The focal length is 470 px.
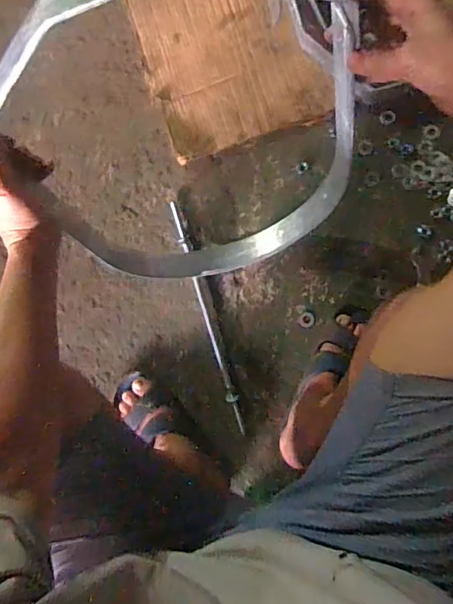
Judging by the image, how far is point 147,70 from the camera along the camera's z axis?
858 millimetres

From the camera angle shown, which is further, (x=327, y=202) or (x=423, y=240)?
(x=423, y=240)

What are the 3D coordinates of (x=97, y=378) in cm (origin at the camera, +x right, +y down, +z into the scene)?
(-24.2, 14.3, 87.8)

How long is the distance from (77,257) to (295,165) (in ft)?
1.43

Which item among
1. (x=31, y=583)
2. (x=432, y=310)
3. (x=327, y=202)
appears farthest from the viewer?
(x=327, y=202)

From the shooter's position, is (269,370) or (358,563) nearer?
(358,563)

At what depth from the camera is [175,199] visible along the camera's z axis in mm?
860

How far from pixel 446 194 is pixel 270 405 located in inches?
18.67

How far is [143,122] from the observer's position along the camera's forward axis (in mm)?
863

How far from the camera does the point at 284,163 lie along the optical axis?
829 mm

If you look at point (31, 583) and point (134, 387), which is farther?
point (134, 387)

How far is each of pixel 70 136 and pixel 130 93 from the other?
0.14m

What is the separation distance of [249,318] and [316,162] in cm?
30.1

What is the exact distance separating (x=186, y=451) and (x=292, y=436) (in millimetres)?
192

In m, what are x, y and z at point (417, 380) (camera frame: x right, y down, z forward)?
(0.161, 0.066, 0.403)

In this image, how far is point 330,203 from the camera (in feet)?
2.32

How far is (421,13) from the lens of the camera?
396 millimetres

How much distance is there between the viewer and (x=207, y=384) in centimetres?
85.5

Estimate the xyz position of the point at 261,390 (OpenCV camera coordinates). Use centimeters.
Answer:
(6.3, 16.0, 85.8)

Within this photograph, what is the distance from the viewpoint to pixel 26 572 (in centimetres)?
31.6

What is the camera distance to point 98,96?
89.0cm

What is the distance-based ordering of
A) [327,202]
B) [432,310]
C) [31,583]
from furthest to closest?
1. [327,202]
2. [432,310]
3. [31,583]

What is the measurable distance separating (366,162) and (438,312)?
474 mm
